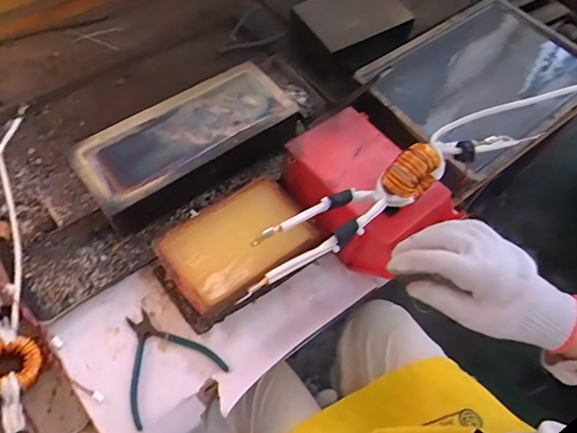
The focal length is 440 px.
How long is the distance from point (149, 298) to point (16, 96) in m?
0.512

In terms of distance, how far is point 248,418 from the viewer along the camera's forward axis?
26.54 inches

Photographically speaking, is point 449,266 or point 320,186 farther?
point 320,186

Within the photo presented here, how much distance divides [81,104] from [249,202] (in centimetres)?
40.8

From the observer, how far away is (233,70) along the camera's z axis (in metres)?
0.744

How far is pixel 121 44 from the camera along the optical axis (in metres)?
0.904

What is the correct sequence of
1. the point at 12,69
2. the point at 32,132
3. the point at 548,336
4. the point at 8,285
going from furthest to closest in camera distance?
the point at 12,69
the point at 32,132
the point at 8,285
the point at 548,336

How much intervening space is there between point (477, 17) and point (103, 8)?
0.878 metres

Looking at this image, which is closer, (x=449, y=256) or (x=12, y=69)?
(x=449, y=256)

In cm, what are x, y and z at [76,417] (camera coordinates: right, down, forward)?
(-27.0, 25.6, 55.1)

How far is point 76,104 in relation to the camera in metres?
0.790

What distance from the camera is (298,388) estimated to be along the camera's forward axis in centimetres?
69.8

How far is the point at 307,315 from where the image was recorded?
0.602 m

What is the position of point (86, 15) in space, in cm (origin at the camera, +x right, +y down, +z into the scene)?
(-43.6, -43.3, 93.2)

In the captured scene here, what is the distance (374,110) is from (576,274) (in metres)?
1.230

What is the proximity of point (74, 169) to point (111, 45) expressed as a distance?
15.94 inches

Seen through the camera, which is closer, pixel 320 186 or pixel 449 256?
pixel 449 256

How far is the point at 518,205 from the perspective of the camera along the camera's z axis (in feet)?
5.975

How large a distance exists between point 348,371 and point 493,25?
889 millimetres

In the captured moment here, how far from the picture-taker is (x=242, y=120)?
68.3 cm

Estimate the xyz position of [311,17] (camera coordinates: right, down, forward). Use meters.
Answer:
(0.047, -0.410, 0.900)

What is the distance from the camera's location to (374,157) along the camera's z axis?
0.627 meters

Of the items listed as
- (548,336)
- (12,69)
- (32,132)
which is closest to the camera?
(548,336)
